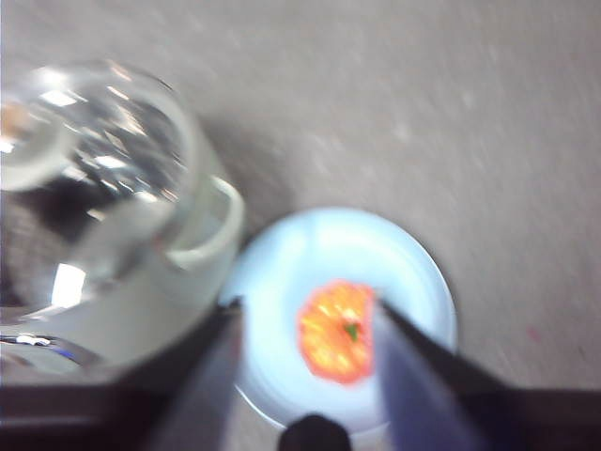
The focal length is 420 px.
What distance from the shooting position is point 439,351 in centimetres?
9.5

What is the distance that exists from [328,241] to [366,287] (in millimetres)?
86

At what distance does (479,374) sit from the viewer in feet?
0.283

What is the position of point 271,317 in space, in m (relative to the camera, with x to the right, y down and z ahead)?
(-0.033, 0.086, 0.390)

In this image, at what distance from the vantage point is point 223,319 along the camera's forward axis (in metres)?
0.108

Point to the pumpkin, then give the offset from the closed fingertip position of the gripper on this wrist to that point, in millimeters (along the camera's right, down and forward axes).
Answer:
(337, 328), offset (22, 53, 187)

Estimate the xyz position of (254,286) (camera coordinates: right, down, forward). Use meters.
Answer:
(-0.050, 0.059, 0.401)

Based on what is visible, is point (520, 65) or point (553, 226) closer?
point (553, 226)

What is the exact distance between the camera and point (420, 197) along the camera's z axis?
0.434 metres

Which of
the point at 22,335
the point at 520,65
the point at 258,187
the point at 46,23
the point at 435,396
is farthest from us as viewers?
the point at 46,23

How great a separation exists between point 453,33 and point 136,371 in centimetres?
58.2

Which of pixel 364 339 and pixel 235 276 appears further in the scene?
pixel 235 276

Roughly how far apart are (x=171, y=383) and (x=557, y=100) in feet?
1.713

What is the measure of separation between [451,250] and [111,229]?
13.41 inches

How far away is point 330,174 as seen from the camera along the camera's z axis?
1.522 ft

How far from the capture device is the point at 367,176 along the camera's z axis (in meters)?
0.457

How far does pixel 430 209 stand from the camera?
0.426 m

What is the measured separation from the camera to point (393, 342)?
102 millimetres
